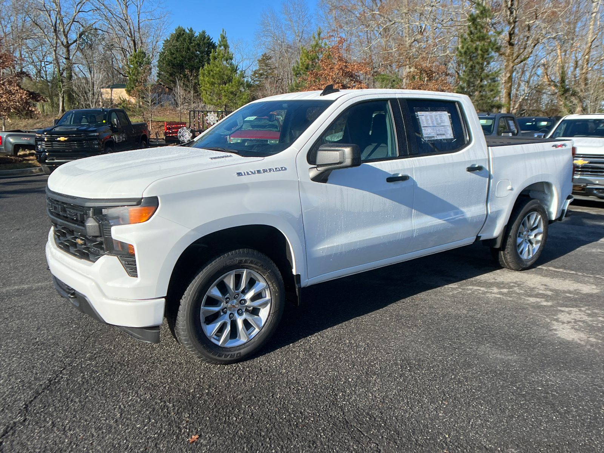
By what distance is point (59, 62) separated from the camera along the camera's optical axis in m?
39.3

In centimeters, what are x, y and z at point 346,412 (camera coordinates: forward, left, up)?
(288, -26, -110)

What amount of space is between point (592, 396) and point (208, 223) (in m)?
2.67

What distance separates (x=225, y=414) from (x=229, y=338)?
25.5 inches

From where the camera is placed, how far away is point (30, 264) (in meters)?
5.58

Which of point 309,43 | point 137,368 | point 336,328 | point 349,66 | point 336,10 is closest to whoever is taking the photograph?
point 137,368

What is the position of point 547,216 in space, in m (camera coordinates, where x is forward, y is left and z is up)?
(5.79, -2.93, 0.12)

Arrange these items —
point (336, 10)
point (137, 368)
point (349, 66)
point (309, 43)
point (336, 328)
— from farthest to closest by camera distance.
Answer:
1. point (309, 43)
2. point (336, 10)
3. point (349, 66)
4. point (336, 328)
5. point (137, 368)

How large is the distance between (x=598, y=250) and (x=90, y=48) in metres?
45.3

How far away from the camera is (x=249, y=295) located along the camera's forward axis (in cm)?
343

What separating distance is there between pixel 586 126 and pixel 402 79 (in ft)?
57.4

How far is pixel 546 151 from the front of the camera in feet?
17.9

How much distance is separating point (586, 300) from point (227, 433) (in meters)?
3.82

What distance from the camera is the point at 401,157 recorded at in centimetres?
418

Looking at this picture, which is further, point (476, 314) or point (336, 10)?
point (336, 10)

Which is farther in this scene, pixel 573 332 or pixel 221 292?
pixel 573 332

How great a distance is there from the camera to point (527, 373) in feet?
10.9

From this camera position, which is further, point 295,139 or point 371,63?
point 371,63

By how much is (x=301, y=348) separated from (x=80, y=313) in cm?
202

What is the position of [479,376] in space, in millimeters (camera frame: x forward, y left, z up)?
(3291, -1200, -1013)

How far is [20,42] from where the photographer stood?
36781 millimetres

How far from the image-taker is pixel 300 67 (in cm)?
2959

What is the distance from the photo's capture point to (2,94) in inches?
619
